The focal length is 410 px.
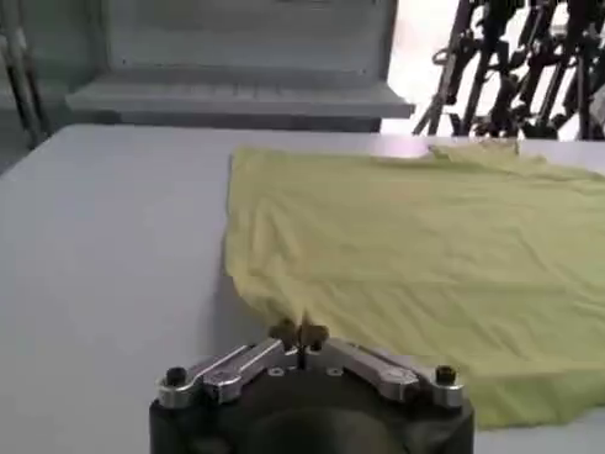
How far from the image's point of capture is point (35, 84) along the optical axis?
86.5cm

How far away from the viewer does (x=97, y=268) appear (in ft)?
1.052

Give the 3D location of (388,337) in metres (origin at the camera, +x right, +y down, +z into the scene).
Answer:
(0.059, 0.076, 0.284)

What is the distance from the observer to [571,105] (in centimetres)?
142.6

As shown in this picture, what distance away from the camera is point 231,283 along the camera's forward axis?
320 millimetres

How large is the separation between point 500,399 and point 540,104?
4.350 ft

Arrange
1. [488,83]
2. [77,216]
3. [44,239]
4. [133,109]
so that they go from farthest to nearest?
1. [488,83]
2. [133,109]
3. [77,216]
4. [44,239]

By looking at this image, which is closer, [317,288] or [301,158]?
[317,288]

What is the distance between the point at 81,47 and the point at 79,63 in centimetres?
6.3

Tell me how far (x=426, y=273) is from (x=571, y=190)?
30.3 cm

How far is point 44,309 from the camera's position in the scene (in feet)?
0.907

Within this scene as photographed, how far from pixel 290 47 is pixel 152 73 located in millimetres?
445

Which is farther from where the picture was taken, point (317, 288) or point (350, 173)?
point (350, 173)

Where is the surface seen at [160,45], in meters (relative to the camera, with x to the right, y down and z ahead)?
(-0.450, -0.576, 1.263)

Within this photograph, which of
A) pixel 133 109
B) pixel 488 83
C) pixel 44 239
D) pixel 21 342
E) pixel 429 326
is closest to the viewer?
pixel 21 342

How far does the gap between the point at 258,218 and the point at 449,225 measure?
7.75 inches

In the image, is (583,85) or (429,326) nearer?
(429,326)

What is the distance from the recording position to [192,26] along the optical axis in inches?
49.24

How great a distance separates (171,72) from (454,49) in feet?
2.635

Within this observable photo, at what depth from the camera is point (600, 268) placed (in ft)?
1.252

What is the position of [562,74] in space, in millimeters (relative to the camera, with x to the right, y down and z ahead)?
(769, -451, 1263)

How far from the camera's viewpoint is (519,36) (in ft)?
3.558

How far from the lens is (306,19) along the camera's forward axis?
1.285 metres
